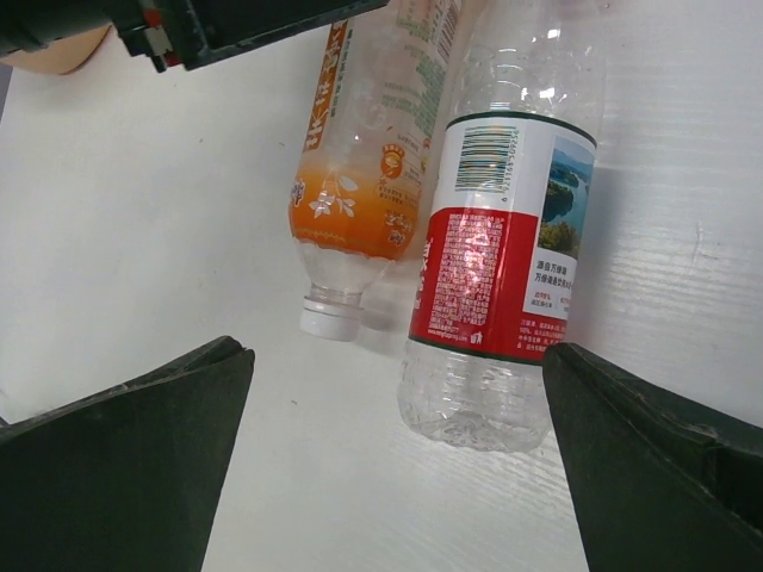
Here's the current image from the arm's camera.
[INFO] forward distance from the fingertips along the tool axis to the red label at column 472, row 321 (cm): 2.7
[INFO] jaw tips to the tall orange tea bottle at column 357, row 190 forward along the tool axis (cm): 9.8
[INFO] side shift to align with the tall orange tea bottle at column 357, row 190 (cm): left by 1.9
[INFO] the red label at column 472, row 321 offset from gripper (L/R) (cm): right by 2.7
